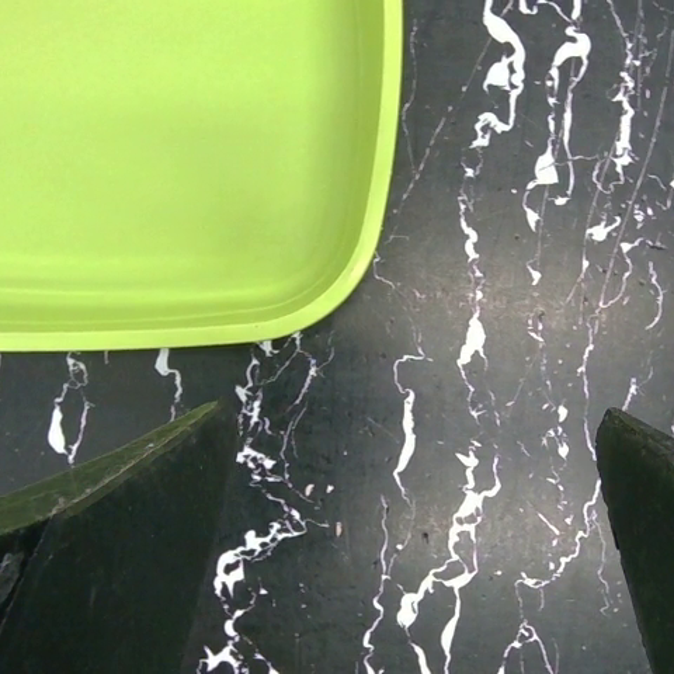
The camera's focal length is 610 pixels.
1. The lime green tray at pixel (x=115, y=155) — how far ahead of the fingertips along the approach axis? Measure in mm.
215 mm.
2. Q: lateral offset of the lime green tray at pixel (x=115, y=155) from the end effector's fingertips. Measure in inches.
Left 6.7 in.
